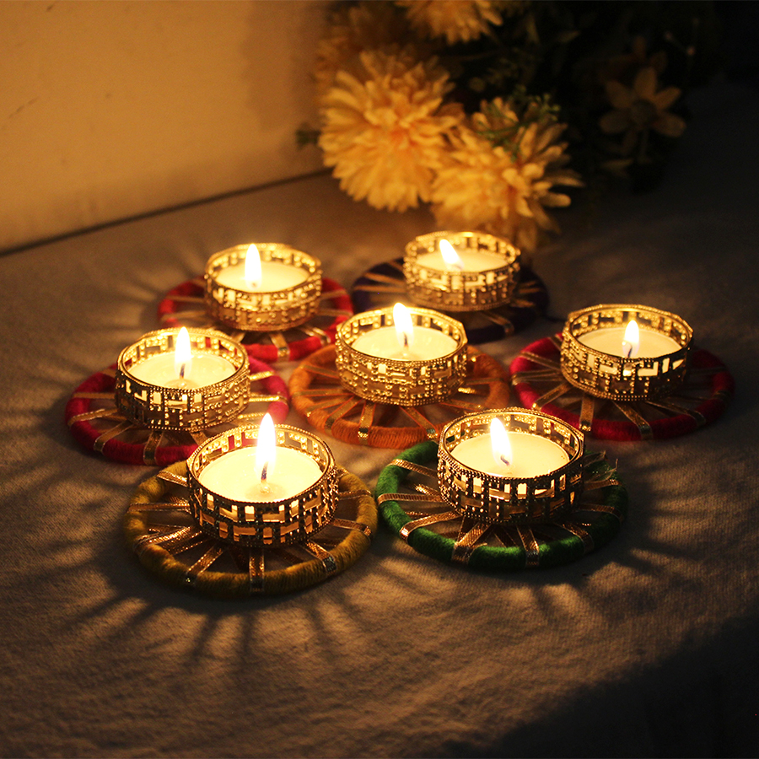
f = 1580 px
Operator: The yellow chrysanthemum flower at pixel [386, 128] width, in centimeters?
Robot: About 6.1 cm across.
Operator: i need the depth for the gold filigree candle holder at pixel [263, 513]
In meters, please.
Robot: Maybe 0.440 m.
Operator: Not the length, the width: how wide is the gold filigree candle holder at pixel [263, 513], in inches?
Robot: Approximately 1.7 in.
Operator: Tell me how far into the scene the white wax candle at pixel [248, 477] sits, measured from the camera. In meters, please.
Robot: I'd estimate 0.468 m.
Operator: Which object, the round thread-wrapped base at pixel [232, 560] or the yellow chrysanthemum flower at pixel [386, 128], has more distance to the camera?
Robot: I'd go with the yellow chrysanthemum flower.
